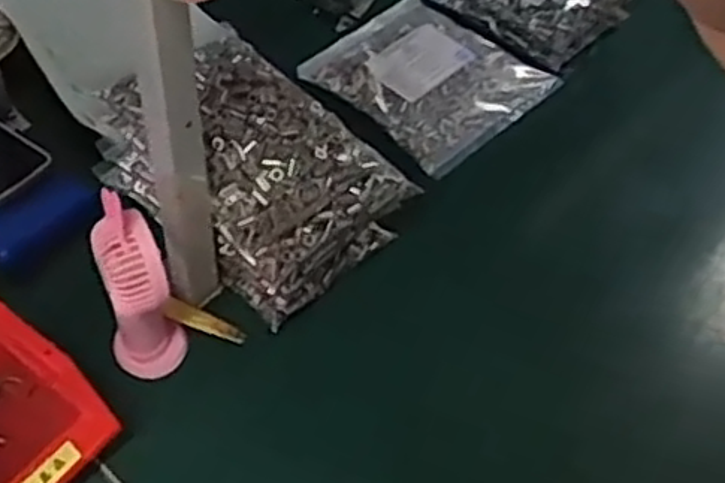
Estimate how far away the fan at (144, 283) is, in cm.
72.4
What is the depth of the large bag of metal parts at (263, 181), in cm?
81.2
